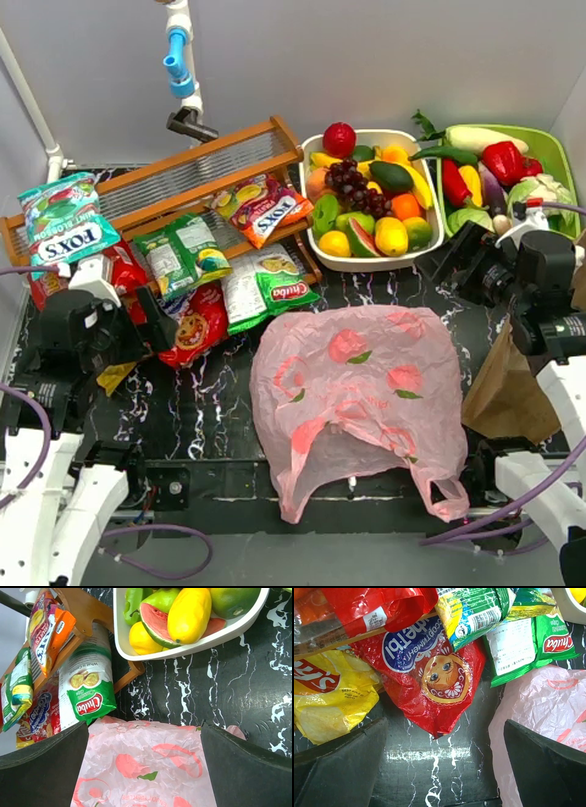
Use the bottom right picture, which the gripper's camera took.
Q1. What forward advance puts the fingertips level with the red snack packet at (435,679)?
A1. About 10.7 centimetres.

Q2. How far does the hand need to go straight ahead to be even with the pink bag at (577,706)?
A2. About 10.3 centimetres.

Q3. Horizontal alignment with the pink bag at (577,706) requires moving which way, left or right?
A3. Right.

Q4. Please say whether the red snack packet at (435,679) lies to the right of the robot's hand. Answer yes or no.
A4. No.

